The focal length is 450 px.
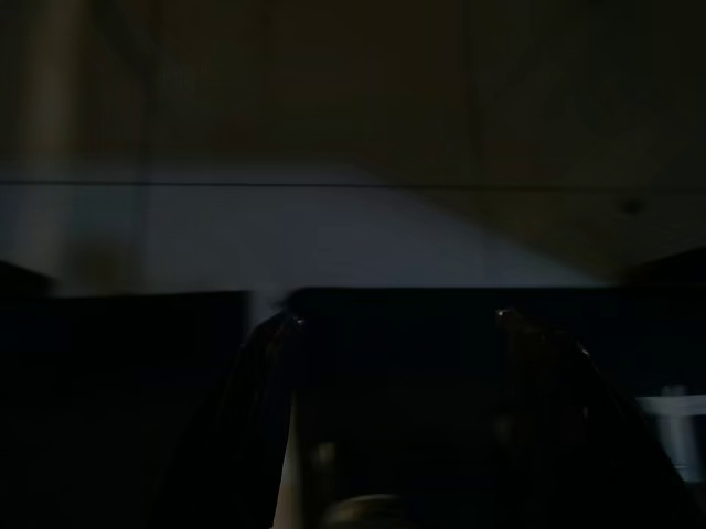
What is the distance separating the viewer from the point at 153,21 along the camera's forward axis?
0.86 m

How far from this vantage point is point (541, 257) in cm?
82.5

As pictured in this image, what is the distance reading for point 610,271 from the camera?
832 mm

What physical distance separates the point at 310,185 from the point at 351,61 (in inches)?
10.53

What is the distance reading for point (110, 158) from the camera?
0.81 m

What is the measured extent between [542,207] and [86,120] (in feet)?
2.82

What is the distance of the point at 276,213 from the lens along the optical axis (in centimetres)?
81.5

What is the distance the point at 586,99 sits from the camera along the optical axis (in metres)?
0.91

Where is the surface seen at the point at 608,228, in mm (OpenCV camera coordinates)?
(481, -68, 854)

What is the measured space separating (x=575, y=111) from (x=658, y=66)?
0.22 m

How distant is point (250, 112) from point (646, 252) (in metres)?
0.79

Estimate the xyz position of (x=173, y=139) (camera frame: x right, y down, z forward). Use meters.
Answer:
(-0.334, -0.228, 0.820)

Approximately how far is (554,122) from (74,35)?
93.7 centimetres

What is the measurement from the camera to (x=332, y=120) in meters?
0.85

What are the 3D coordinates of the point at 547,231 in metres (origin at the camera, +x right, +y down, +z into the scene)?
(0.358, -0.060, 0.839)

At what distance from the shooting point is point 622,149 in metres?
0.90

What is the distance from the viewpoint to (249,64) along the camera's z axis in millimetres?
858

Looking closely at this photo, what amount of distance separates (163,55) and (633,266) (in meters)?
0.97
